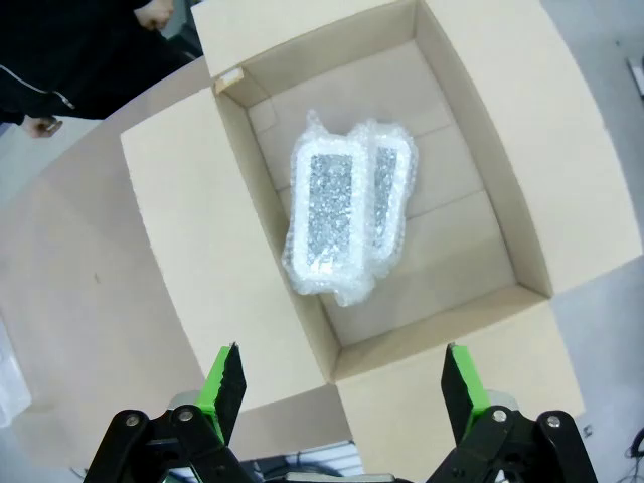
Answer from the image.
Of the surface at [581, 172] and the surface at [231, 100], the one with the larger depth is the surface at [231, 100].
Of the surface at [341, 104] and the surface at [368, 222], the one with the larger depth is the surface at [341, 104].
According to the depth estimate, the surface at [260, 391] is 363 mm from the camera.
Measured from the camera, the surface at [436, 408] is 351 mm away.
